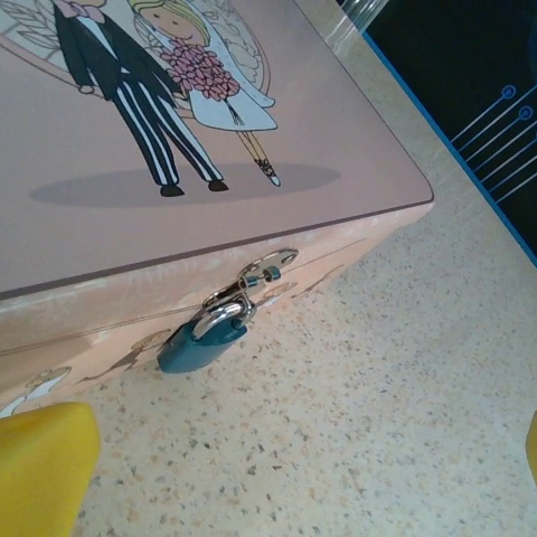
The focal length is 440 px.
TCP correction for the pink picture-lidded tin at x=171, y=235: left: 3.2 centimeters and up: 3.5 centimeters
forward distance from the gripper tips along the tool axis to the hasp at x=261, y=270: 4.7 centimeters
the small teal padlock at x=203, y=340 side-to-side offset from the fingertips: left: 3.6 centimeters
Image vertical correction to aim the fingers at the hasp at x=261, y=270: up
the small teal padlock at x=203, y=340 forward offset from the jaw tips along the tool axis: 4.9 centimeters
the hasp at x=261, y=270 side-to-side offset from the fingertips: left: 1.5 centimeters
